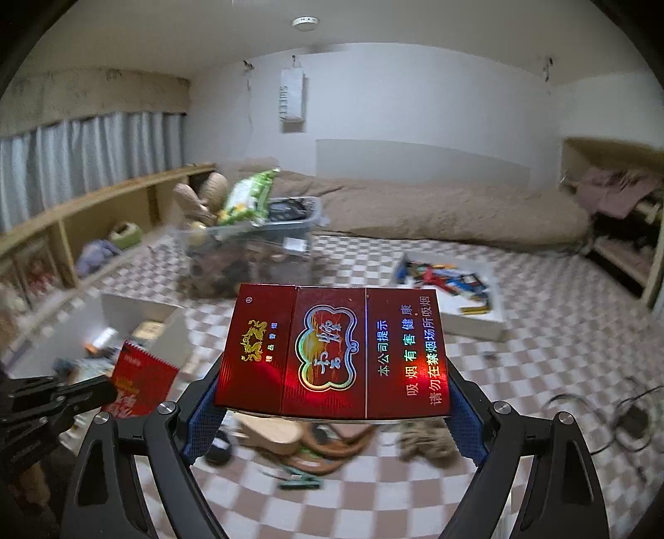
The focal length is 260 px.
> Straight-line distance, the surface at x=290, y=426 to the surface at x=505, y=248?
roughly 101.2 centimeters
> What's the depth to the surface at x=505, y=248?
That's 87.1 centimeters.
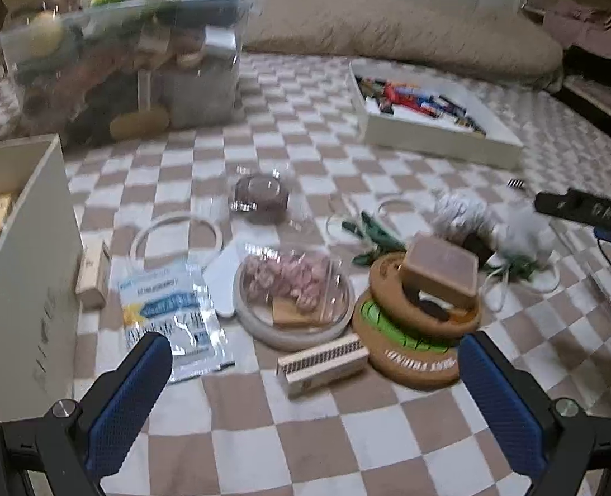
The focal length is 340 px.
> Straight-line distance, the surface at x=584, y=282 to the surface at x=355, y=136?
roughly 37.4 centimeters
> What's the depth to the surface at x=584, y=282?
That's 29.9 centimeters.
